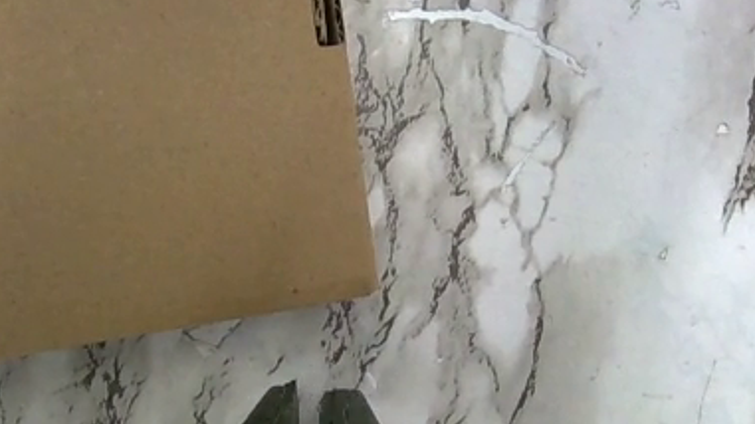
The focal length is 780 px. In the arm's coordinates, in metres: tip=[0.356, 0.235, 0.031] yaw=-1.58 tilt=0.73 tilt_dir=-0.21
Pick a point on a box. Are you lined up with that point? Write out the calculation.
Box: at (32, 107)
Spot straight below the gripper: (299, 379)
Gap right in the image ≈ -0.043 m
Gap up in the image ≈ 0.053 m
Image right, in the arm's axes = (cos(yaw), sin(yaw)) = (cos(-1.58), sin(-1.58)) = (-0.009, -1.000)
Image up, in the arm's axes = (-sin(yaw), cos(yaw)) = (1.000, -0.009)
Move = gap right * image right + gap up * image up = -0.043 * (-0.009, -1.000) + 0.053 * (1.000, -0.009) = (0.053, 0.043) m
New position = tip + move = (0.356, 0.235) + (0.053, 0.043) = (0.409, 0.278) m
Length of the move = sqrt(0.053^2 + 0.043^2) = 0.068 m
Lined up (within 0.02 m)? 0.068 >= 0.02, so no
